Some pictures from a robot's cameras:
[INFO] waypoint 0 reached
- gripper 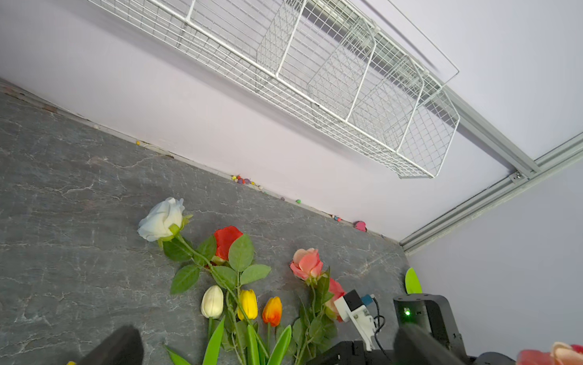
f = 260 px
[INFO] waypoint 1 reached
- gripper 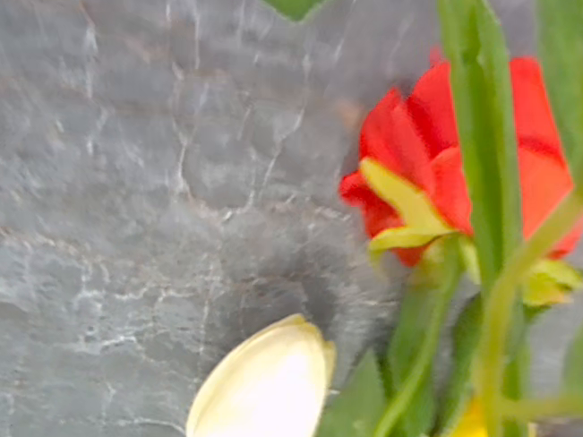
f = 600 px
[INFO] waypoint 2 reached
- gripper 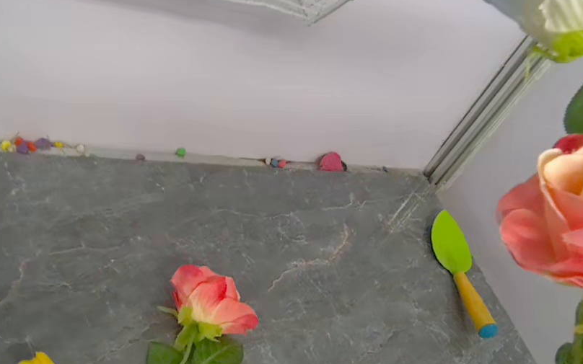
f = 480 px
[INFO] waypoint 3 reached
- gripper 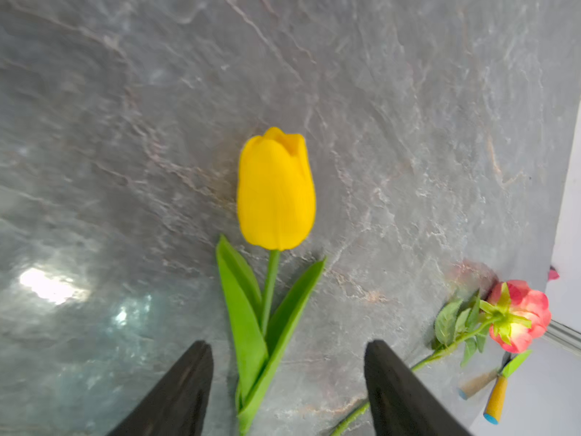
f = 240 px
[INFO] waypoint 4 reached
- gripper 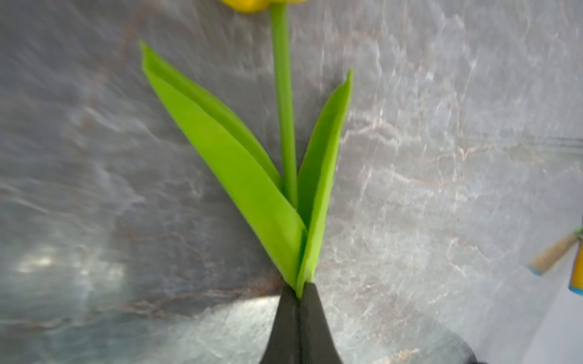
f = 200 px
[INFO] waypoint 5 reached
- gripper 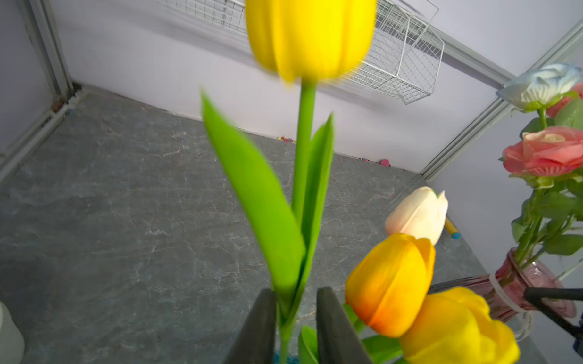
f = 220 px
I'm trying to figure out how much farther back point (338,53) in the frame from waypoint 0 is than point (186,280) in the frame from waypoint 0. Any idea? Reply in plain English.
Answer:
The difference in camera distance, point (338,53) in the frame from waypoint 0 minus point (186,280) in the frame from waypoint 0, is 0.075 meters.
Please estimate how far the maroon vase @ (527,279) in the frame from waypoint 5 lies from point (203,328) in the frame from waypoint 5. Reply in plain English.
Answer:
The maroon vase @ (527,279) in the frame from waypoint 5 and point (203,328) in the frame from waypoint 5 sit about 0.479 meters from each other.
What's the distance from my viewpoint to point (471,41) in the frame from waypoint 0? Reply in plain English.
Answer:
Measured from the camera, point (471,41) in the frame from waypoint 0 is 0.498 meters away.
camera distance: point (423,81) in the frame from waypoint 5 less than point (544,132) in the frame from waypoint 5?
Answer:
No.
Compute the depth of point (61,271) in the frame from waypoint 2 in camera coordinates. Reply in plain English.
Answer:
The camera depth at point (61,271) in the frame from waypoint 2 is 0.459 meters.
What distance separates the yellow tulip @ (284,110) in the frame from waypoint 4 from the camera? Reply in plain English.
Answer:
The yellow tulip @ (284,110) in the frame from waypoint 4 has a depth from the camera of 0.078 meters.
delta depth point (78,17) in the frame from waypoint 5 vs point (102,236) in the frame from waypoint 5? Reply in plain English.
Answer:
The additional distance from the camera to point (78,17) in the frame from waypoint 5, beyond point (102,236) in the frame from waypoint 5, is 0.094 meters.
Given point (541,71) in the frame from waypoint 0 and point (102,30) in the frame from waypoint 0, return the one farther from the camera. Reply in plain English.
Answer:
Depth comparison of point (541,71) in the frame from waypoint 0 and point (102,30) in the frame from waypoint 0: the farther is point (541,71) in the frame from waypoint 0.
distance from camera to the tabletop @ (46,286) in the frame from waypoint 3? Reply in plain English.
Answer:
Relative to the camera, the tabletop @ (46,286) in the frame from waypoint 3 sits at a depth of 0.086 meters.
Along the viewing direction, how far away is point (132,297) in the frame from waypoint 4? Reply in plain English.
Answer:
The camera sees point (132,297) in the frame from waypoint 4 at a depth of 0.071 meters.
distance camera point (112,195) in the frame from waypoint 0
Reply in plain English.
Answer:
From the lens, point (112,195) in the frame from waypoint 0 is about 0.419 meters away.
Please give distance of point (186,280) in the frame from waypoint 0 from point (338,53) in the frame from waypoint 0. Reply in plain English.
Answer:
Measured in 3D, the distance from point (186,280) in the frame from waypoint 0 to point (338,53) in the frame from waypoint 0 is 0.443 meters.
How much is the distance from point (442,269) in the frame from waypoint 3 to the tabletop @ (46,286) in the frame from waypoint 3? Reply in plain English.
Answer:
The distance separating point (442,269) in the frame from waypoint 3 and the tabletop @ (46,286) in the frame from waypoint 3 is roughly 0.296 meters.
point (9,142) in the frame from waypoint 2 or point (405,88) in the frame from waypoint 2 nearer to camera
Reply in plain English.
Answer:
Of point (9,142) in the frame from waypoint 2 and point (405,88) in the frame from waypoint 2, nearest the camera position is point (9,142) in the frame from waypoint 2.
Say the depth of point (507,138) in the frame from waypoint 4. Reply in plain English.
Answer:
The camera is separated from point (507,138) in the frame from waypoint 4 by 0.163 meters.
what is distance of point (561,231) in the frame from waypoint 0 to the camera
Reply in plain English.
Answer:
The z-distance from the camera to point (561,231) in the frame from waypoint 0 is 0.693 meters.
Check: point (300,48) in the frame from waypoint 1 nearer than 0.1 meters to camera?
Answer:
No.
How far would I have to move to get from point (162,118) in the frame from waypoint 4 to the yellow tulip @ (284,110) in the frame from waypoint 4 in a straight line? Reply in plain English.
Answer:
The estimated distance from the yellow tulip @ (284,110) in the frame from waypoint 4 to point (162,118) in the frame from waypoint 4 is 0.040 meters.
